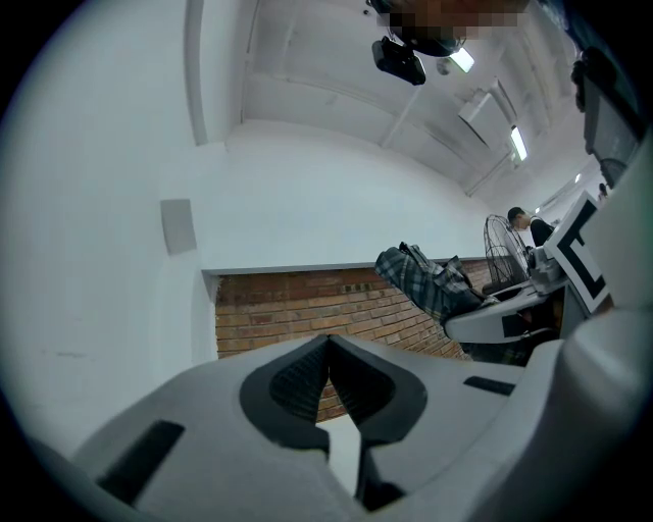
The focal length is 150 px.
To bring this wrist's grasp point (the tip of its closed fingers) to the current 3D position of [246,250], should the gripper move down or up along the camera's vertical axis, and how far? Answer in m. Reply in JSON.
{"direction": "up", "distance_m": 0.098}

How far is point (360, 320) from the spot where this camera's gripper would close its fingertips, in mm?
824

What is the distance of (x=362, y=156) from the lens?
1437 millimetres

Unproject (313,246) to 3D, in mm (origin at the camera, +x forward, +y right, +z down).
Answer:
(790, -69, -71)

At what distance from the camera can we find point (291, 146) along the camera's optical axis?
1143 mm

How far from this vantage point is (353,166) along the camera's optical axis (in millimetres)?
1268

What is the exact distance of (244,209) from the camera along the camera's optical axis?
2.459 ft

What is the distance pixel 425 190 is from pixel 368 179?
3.119ft

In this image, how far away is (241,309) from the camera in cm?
69.2

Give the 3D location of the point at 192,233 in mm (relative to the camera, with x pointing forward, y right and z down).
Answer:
(514, -560, -108)

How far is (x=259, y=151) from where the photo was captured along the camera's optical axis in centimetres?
99.8

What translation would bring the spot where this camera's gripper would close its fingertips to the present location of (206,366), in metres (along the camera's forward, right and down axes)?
(-0.054, -0.068, 0.000)

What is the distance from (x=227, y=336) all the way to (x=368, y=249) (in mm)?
895

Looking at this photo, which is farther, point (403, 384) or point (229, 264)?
point (229, 264)

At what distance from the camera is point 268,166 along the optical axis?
37.21 inches

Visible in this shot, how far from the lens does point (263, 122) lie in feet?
4.087

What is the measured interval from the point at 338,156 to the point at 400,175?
772mm

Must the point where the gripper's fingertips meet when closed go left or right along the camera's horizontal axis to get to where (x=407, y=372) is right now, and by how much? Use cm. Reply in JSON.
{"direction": "right", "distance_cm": 2.9}

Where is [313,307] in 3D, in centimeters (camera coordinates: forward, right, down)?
(80.9, -7.2, 25.9)

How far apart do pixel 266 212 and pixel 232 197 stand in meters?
0.233

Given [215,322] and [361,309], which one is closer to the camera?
[215,322]

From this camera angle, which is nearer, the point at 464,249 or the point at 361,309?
the point at 361,309

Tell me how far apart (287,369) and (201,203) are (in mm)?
801

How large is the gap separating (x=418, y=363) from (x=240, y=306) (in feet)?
2.681

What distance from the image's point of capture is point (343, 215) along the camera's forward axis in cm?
94.6

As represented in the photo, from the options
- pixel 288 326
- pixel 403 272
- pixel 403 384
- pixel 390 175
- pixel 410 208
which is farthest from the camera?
pixel 390 175

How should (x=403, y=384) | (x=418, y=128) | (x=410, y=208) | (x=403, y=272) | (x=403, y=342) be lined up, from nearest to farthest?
(x=403, y=384), (x=403, y=272), (x=403, y=342), (x=410, y=208), (x=418, y=128)
